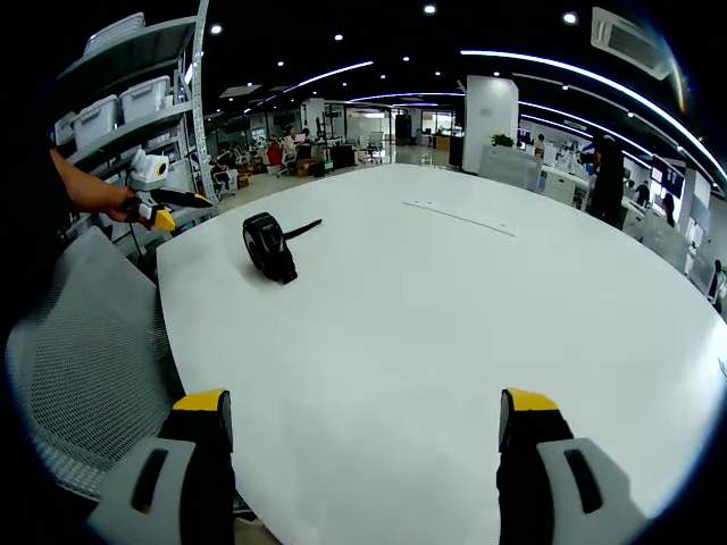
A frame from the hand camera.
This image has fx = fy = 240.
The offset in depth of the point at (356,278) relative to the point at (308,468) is 19.0 cm.
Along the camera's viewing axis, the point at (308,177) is 419.1 cm out.
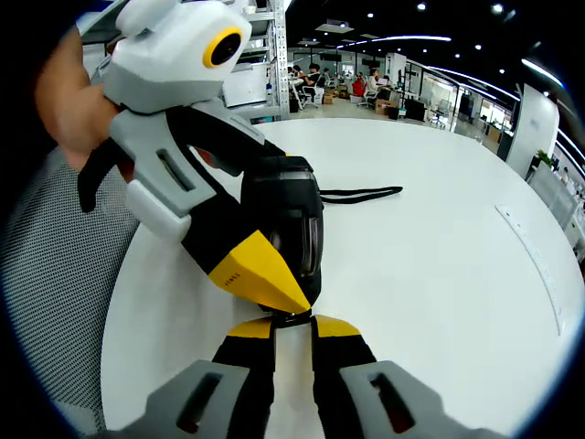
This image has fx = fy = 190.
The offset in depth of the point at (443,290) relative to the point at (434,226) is -5.3 cm.
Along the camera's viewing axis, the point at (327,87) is 426.4 cm out.
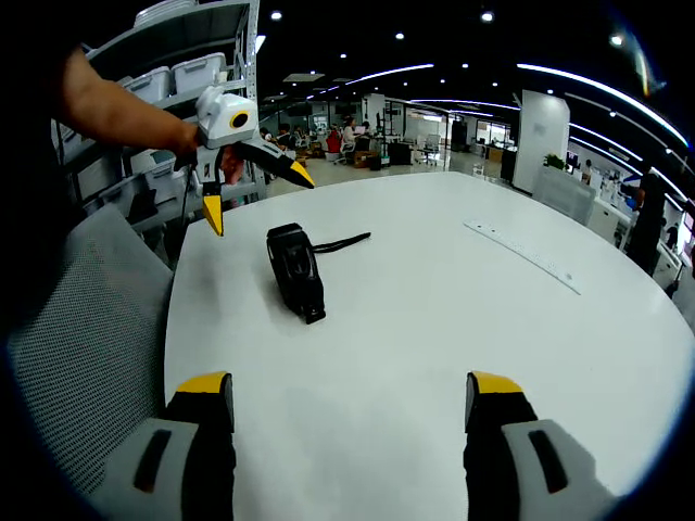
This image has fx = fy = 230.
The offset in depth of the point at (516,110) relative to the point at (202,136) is 324.5 cm.
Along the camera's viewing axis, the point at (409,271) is 31.7 cm out.
